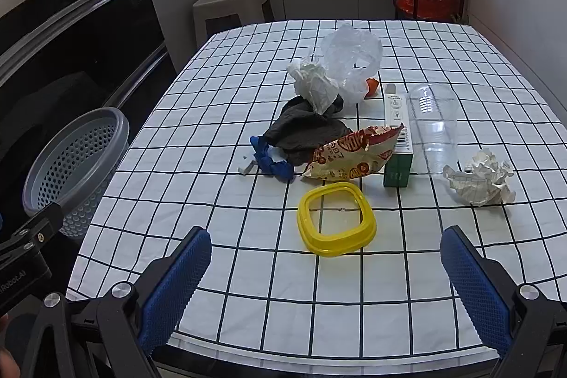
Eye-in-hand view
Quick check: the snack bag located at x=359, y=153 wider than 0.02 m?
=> yes
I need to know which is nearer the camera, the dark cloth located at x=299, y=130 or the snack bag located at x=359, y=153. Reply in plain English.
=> Of the dark cloth located at x=299, y=130 and the snack bag located at x=359, y=153, the lower depth value goes to the snack bag.
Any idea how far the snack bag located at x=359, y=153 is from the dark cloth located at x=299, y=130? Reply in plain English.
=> From the snack bag located at x=359, y=153 to the dark cloth located at x=299, y=130 it is 3.8 in.
